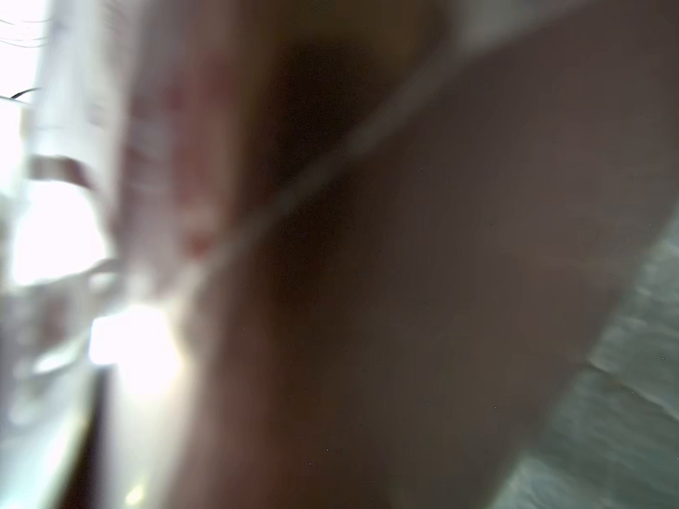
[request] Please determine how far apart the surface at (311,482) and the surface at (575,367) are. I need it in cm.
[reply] 7.1cm.
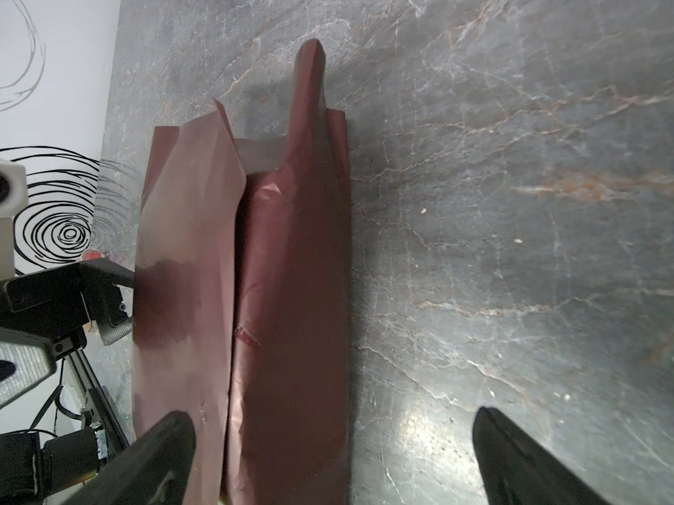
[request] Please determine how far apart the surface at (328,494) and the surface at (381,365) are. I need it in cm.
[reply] 7.2cm.
